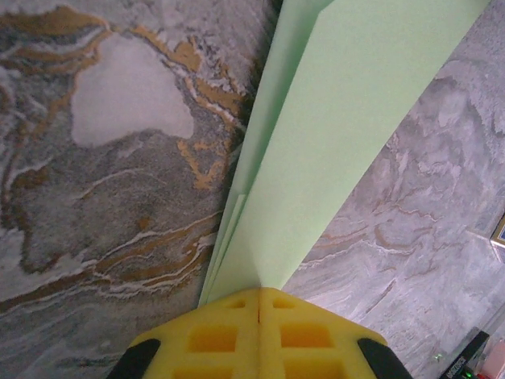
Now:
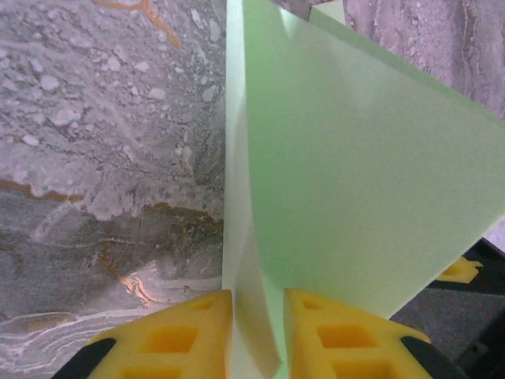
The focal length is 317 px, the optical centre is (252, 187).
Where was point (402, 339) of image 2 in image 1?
on the gripper
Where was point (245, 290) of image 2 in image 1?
moved
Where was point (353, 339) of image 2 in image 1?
on the gripper
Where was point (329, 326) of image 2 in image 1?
on the gripper
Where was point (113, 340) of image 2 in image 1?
on the gripper
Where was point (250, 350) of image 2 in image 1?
out of view
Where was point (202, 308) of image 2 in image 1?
on the gripper
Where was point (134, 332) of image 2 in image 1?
on the gripper
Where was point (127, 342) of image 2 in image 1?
on the gripper
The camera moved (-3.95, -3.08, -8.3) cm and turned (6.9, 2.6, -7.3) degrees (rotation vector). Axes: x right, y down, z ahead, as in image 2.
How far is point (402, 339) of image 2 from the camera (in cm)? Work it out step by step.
Same point in image 1: it moves with the camera, so can't triangulate
Estimated depth ≈ 6.2 cm
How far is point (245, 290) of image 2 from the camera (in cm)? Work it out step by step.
Same point in image 1: it moved, so can't triangulate
Estimated depth ≈ 9.3 cm
